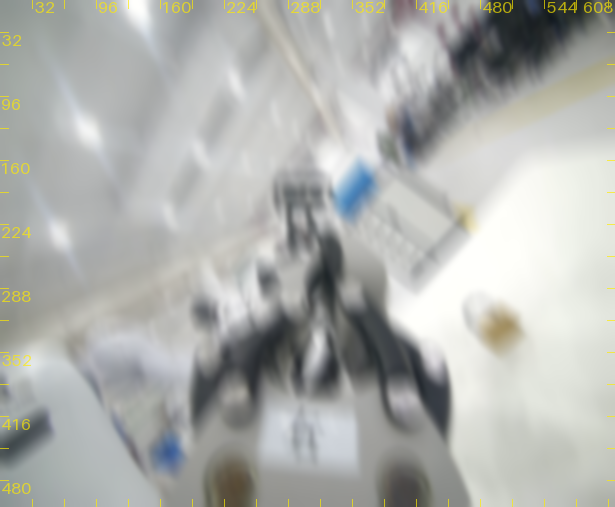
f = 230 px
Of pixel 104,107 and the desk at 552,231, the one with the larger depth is pixel 104,107.
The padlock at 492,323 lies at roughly 0.26 m from the camera.
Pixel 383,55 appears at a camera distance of 6.04 m.
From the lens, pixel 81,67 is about 1.96 m away.
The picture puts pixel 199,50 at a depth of 2.75 m.
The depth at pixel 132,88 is 2.48 m.
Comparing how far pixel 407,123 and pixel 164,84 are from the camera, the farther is pixel 407,123.
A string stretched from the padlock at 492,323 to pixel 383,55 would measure 7.98 m.
